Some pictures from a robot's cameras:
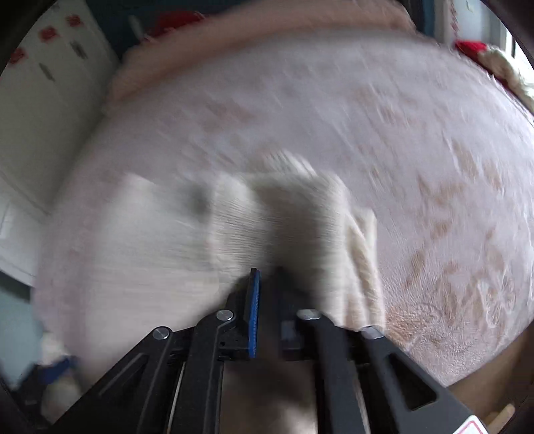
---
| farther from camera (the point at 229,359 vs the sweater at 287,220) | The sweater at 287,220 |
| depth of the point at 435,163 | 169 mm |
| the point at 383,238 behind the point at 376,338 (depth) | 88 mm |
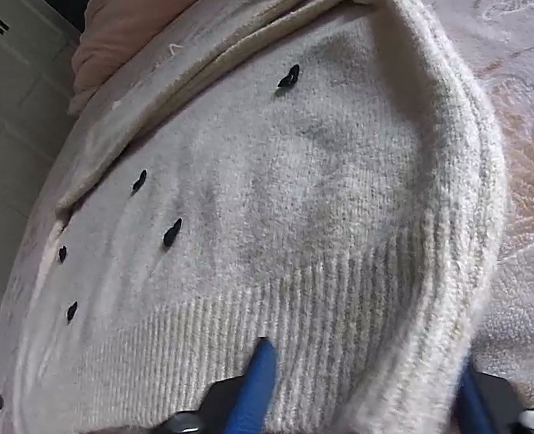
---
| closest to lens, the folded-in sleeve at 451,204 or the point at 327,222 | The folded-in sleeve at 451,204 |
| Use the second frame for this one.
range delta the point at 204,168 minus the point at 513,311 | 161 mm |
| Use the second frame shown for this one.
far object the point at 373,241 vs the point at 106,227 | The point at 106,227 |
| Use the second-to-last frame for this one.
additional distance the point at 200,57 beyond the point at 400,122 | 413 mm |
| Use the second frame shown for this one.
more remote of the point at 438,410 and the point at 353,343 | The point at 353,343 |
